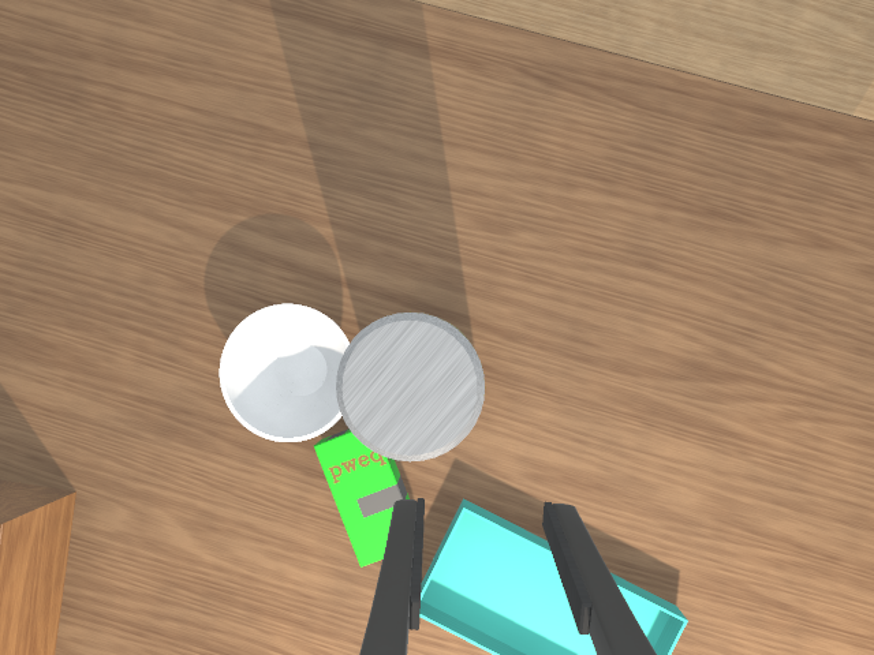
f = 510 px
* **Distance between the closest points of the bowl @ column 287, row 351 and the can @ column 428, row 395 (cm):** 0.5 cm
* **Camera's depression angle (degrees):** 88°
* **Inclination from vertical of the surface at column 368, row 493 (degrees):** 90°
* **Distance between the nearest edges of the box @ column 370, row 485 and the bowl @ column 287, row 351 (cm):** 1.0 cm
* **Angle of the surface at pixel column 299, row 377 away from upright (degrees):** 90°
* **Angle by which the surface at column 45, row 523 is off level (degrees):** 90°
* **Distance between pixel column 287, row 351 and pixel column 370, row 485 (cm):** 10.9 cm
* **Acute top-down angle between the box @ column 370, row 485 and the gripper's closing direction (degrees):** 67°
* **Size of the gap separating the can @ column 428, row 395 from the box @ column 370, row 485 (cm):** 1.0 cm
